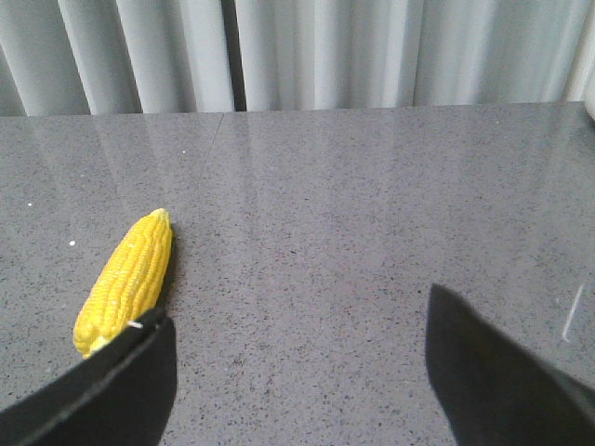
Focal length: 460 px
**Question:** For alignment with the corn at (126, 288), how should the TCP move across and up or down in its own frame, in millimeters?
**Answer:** left 135 millimeters, down 109 millimeters

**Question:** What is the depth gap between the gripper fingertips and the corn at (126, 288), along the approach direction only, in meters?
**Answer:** 0.214 meters

